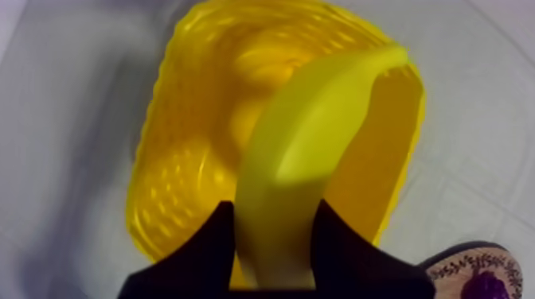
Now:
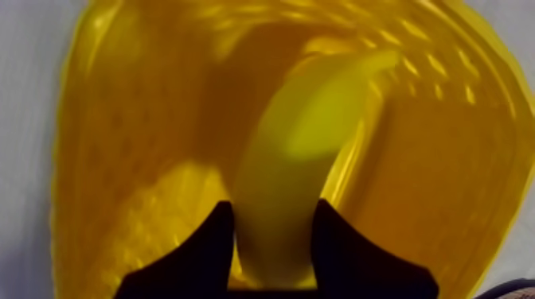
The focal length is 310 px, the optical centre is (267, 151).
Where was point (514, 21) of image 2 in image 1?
[441, 36]
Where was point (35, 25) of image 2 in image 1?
[100, 38]
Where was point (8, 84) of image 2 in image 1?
[73, 79]
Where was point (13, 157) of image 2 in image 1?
[71, 134]
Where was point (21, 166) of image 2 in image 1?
[78, 141]
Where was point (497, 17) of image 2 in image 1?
[426, 33]
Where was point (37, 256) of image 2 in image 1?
[78, 217]
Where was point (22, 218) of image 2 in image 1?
[71, 184]
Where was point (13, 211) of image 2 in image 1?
[63, 179]
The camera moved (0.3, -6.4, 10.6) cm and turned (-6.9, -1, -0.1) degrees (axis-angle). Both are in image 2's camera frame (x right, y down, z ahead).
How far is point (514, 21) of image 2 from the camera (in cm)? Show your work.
In image 1: (441, 36)
Lens distortion: too large to triangulate
Estimated depth ~ 18.6 cm
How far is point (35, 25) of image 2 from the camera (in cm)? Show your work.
In image 1: (100, 38)
Lens distortion: too large to triangulate
Estimated depth ~ 18.7 cm
